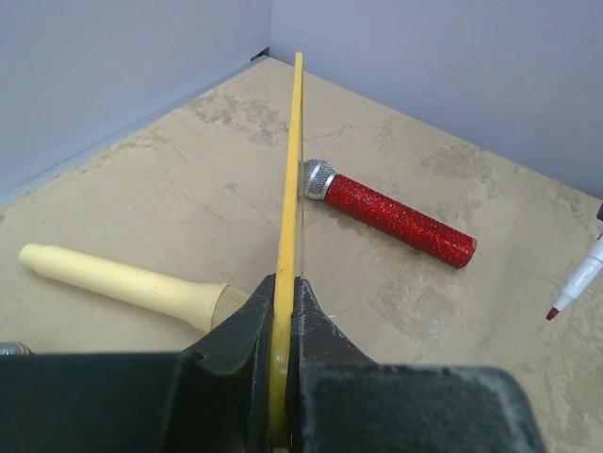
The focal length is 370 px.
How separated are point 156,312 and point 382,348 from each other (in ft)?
0.73

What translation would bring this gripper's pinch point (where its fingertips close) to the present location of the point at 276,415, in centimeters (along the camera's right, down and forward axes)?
(0.0, 2.3, -5.5)

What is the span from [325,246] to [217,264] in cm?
12.6

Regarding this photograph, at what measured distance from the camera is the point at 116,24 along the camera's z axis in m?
0.46

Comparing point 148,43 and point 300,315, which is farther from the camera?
point 148,43

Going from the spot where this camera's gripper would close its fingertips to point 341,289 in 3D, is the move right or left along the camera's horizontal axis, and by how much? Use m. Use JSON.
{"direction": "right", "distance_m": 0.045}

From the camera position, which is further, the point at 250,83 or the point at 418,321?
the point at 250,83

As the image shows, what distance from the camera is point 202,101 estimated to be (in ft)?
1.96

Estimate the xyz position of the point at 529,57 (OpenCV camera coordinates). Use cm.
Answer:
(32.8, -25.4, 53.6)

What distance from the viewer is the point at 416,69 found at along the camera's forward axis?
2.067 feet

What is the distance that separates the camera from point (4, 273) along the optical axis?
36.0 cm

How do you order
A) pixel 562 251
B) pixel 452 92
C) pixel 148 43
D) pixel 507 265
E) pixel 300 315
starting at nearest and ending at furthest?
pixel 300 315 < pixel 507 265 < pixel 562 251 < pixel 148 43 < pixel 452 92

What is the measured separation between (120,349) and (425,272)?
32.8 cm

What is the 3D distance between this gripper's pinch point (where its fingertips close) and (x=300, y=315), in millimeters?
44

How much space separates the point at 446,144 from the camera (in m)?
0.61

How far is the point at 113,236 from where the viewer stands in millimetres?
405

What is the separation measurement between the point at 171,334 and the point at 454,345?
11.02 inches

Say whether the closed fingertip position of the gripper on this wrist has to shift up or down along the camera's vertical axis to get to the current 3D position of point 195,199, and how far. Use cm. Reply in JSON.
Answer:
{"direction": "up", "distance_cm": 6.2}

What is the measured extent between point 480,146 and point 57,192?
2.056 ft

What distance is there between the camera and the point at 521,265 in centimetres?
45.6

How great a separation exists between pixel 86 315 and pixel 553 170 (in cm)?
69.1

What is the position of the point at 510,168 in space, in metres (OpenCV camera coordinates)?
(0.328, -0.099, 0.590)

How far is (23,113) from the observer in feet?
1.37

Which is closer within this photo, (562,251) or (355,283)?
(355,283)

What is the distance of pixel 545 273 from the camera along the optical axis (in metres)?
0.45

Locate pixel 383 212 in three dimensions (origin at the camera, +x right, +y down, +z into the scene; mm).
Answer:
(91, -20, 436)

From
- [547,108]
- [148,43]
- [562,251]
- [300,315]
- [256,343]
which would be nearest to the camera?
[256,343]
